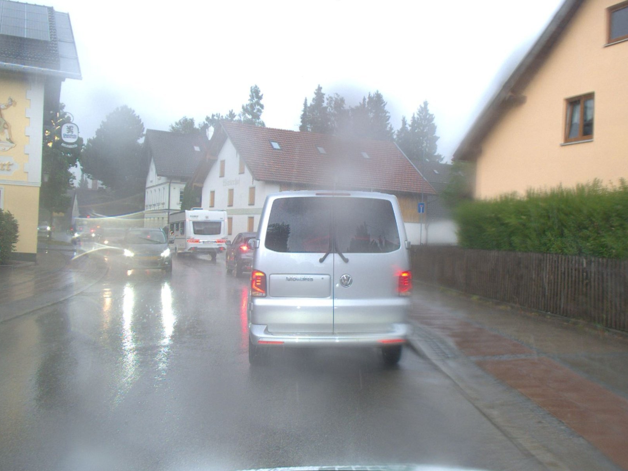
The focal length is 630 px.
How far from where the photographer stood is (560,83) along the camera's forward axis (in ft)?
57.4

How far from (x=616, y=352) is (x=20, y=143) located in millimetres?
22099

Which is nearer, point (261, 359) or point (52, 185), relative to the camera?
point (261, 359)

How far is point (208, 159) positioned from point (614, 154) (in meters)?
39.8

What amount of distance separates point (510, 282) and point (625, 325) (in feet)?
12.0

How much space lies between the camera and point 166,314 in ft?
38.9

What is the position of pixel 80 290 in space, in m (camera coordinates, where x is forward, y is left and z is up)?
(17.34, 6.31, -1.42)

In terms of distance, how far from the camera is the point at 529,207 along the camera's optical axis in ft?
40.1

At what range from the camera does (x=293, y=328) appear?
649 centimetres

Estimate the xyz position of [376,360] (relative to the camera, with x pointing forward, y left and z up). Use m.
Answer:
(6.53, -0.65, -1.23)

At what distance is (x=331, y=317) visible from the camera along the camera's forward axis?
259 inches

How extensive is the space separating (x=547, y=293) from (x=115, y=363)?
24.8 feet

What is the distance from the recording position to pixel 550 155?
58.2ft

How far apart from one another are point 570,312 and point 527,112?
962 cm

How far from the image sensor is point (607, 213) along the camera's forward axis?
969cm

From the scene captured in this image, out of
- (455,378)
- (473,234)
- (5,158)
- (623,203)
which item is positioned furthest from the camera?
(5,158)

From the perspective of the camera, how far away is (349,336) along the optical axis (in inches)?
259

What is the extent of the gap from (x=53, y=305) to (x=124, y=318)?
358 cm

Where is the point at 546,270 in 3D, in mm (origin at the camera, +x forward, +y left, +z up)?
(11305, -4205, -606)

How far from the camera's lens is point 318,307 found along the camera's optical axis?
662 cm

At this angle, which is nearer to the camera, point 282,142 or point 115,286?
point 115,286

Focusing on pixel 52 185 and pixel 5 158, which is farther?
pixel 52 185

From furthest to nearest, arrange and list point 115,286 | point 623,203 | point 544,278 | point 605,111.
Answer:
1. point 115,286
2. point 605,111
3. point 544,278
4. point 623,203
